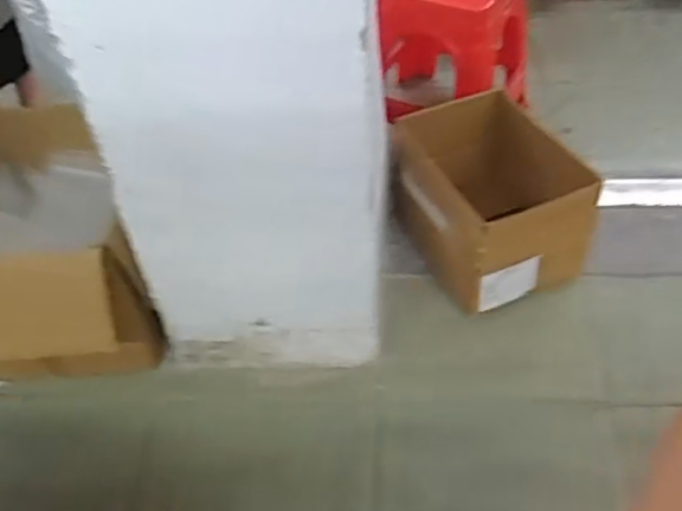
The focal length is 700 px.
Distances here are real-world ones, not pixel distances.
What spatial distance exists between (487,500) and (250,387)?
1.494 ft

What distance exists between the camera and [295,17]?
776 millimetres

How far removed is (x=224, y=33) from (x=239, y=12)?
30mm

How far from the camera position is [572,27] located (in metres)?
1.930

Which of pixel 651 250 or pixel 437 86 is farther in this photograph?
pixel 437 86

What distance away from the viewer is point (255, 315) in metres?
1.189

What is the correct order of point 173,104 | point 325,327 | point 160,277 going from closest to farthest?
1. point 173,104
2. point 160,277
3. point 325,327

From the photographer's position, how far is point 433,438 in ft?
3.887

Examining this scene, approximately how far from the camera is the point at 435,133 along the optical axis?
139.6cm

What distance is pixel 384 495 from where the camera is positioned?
3.686 feet

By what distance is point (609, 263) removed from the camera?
141.6 cm

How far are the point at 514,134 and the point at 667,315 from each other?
446 mm

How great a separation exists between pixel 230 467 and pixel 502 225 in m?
0.605

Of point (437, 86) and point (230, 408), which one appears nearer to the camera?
point (230, 408)

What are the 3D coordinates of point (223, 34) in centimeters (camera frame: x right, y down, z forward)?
(-13.0, -24.4, 77.6)

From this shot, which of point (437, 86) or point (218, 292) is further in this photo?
point (437, 86)

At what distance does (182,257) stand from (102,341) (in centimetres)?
22.9

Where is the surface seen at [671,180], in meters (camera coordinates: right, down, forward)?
(0.758, -0.172, 1.607)

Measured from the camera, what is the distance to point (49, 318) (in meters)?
1.099

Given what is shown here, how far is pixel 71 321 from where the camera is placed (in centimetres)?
110.9

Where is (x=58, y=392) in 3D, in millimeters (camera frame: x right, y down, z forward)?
(-533, 258, 1325)

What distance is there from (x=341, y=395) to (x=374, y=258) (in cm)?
30.1

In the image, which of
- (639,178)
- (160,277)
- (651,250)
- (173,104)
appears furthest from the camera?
(639,178)
